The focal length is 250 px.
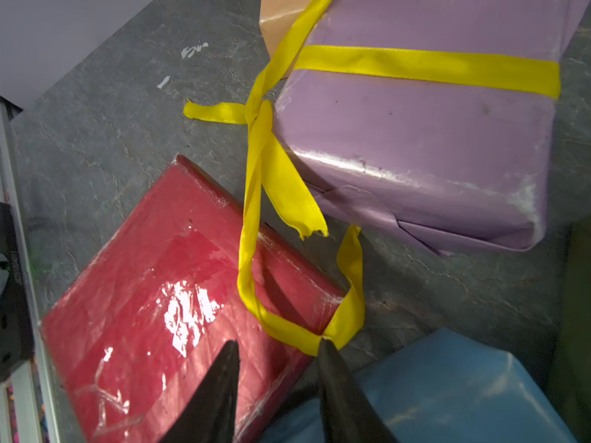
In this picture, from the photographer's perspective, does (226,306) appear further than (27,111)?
No

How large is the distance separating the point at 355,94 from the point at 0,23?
0.520 metres

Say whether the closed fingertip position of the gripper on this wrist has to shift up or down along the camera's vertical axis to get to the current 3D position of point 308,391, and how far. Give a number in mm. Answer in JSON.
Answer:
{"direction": "down", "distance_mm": 60}

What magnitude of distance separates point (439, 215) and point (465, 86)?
0.061 m

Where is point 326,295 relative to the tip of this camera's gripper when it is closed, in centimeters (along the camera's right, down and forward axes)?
(2.1, -1.7, 1.9)

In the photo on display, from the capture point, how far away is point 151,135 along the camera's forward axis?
27.5 cm

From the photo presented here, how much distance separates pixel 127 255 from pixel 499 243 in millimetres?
197

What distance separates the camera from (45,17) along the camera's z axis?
33.2 centimetres

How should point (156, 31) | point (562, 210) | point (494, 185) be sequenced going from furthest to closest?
1. point (156, 31)
2. point (562, 210)
3. point (494, 185)

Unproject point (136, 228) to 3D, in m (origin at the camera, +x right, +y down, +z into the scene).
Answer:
(-0.101, 0.004, 0.149)

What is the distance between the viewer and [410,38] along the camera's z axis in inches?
5.60

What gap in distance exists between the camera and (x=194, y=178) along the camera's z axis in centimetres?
15.0

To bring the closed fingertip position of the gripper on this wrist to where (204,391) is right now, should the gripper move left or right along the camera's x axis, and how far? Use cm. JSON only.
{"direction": "left", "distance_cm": 1.8}

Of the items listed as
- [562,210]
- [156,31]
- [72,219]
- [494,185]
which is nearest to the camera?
[494,185]

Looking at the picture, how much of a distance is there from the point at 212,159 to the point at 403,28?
0.602ft

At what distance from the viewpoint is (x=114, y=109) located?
303 millimetres

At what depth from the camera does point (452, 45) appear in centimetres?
13.5

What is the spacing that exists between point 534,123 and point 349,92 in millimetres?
82

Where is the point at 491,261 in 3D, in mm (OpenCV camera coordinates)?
(129, 24, 176)

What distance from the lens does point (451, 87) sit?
5.04 inches

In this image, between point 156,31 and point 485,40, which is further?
point 156,31

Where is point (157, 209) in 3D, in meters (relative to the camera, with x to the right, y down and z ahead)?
(-0.087, -0.008, 0.150)

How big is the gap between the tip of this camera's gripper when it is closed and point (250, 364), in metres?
0.024

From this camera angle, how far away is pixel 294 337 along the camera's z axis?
109mm

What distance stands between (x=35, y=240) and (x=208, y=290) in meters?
0.293

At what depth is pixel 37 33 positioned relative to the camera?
13.33 inches
